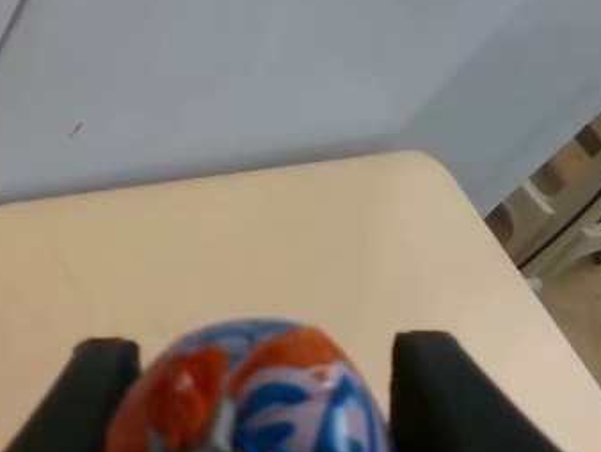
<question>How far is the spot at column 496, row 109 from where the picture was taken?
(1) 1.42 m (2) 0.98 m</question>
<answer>2</answer>
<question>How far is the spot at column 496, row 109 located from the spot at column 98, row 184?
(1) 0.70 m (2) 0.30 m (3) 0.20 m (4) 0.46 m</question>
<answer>4</answer>
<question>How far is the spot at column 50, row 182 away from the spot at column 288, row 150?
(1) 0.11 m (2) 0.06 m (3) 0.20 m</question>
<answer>3</answer>
